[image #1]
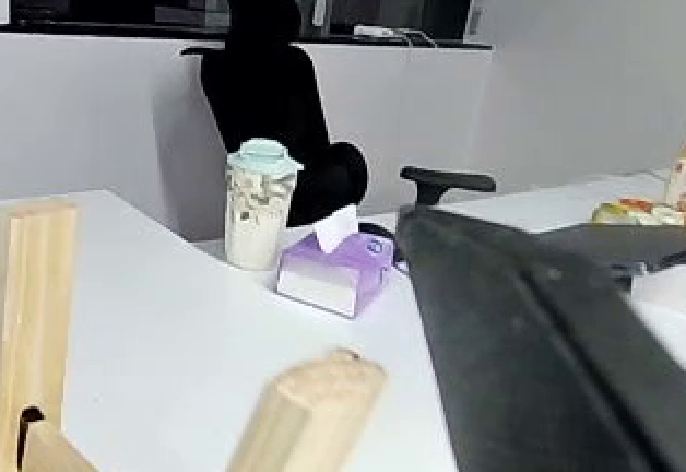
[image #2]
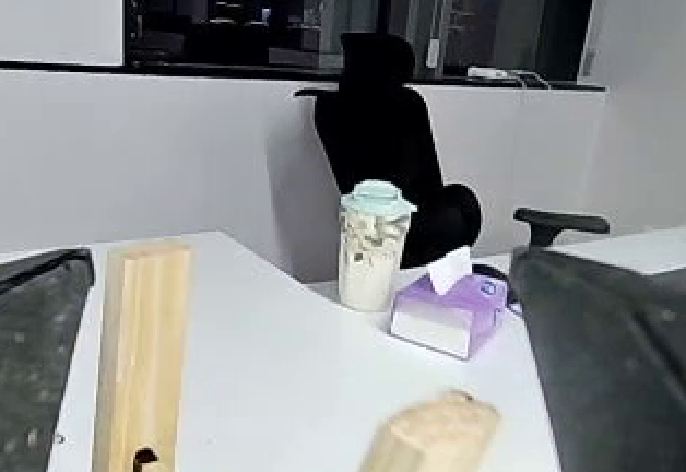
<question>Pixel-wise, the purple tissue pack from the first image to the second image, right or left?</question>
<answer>right</answer>
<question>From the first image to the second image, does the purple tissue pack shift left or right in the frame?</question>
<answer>right</answer>
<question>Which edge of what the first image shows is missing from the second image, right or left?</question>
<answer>right</answer>
